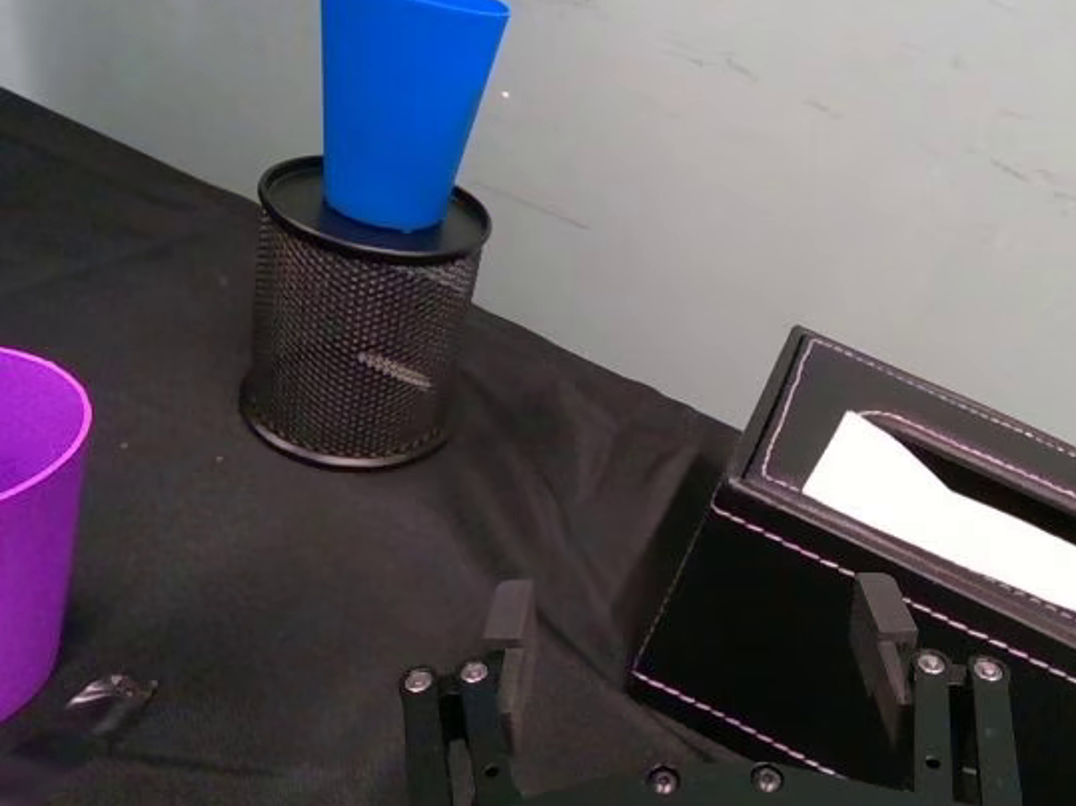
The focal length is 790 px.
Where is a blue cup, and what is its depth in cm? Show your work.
Location: (410, 34)
Edges: (323, 75), (472, 122)
Size in the image = √((472 - 323)² + (122 - 75)²) = 156 px
Real size ≈ 5.0 cm
Distance = focal length × real size / size in the image = 790 × 5.0 / 156 = 25.3 cm
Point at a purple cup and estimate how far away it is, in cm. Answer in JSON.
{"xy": [46, 413], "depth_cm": 19.7}
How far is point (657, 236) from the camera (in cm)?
72.1
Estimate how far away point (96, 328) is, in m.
0.335
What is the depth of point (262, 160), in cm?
82.3
